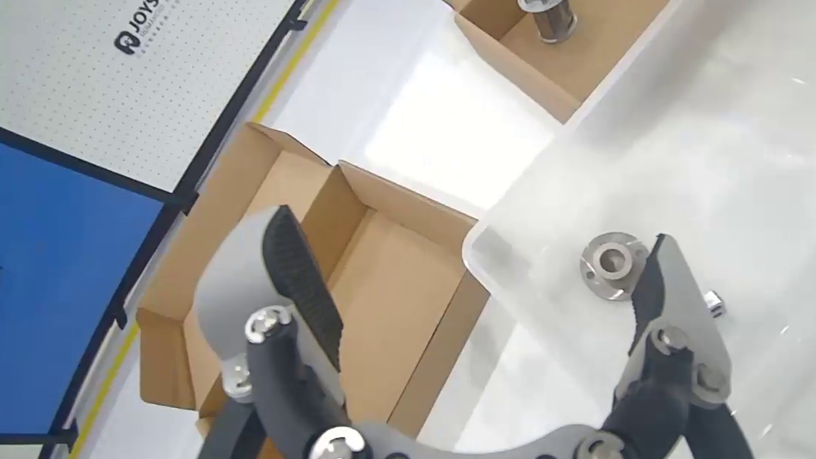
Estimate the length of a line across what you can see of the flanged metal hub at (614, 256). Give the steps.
Real size ≈ 5.4 cm
Opposite edges: (596, 295), (625, 233)
Apparent size = √((625 − 596)² + (295 − 233)²) = 68 px
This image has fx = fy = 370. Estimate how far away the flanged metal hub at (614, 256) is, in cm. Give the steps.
Depth = focal length × real size ÷ apparent size = 370 × 5.4 ÷ 68 = 29.4 cm
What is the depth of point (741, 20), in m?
0.28
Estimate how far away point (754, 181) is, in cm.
26.7
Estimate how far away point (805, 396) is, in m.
0.21
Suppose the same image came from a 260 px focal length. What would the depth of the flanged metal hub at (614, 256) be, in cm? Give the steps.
Depth = focal length × real size ÷ apparent size = 260 × 5.4 ÷ 68 = 20.6 cm
